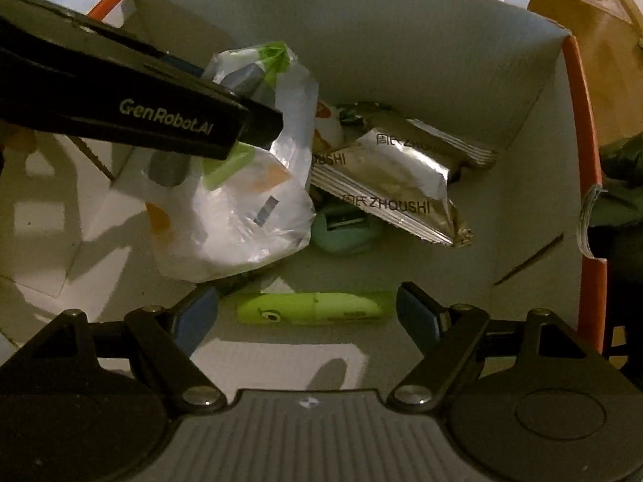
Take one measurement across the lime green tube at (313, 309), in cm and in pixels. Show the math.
Real size ≈ 1.7 cm
Endpoints: (313, 292), (313, 324)
Apparent size = 324 − 292 = 32 px
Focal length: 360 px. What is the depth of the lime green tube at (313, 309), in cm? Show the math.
Depth = focal length × real size / apparent size = 360 × 1.7 / 32 = 19.1 cm
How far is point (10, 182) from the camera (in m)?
0.156
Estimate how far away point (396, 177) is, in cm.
17.7
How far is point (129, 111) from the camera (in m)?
0.095
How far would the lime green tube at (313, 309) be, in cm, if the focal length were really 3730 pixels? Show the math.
Depth = focal length × real size / apparent size = 3730 × 1.7 / 32 = 198.2 cm
